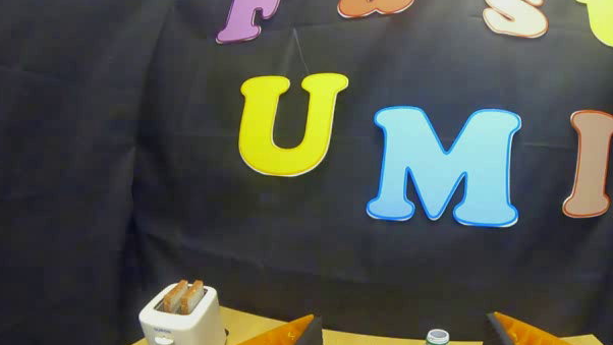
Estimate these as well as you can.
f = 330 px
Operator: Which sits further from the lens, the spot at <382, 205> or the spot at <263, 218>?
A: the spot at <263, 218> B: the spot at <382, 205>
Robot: A
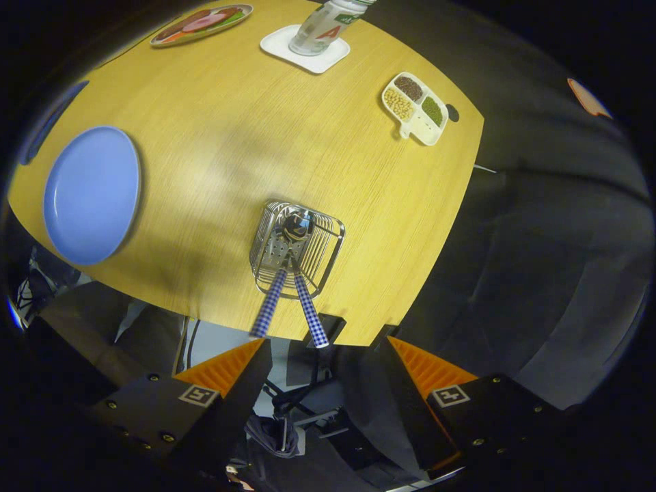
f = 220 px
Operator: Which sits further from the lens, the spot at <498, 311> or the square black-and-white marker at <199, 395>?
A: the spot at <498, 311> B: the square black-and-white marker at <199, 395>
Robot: A
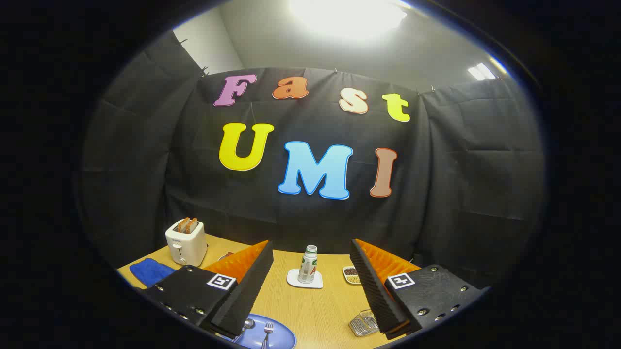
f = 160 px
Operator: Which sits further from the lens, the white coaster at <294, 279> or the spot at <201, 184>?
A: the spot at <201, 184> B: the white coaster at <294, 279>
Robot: A
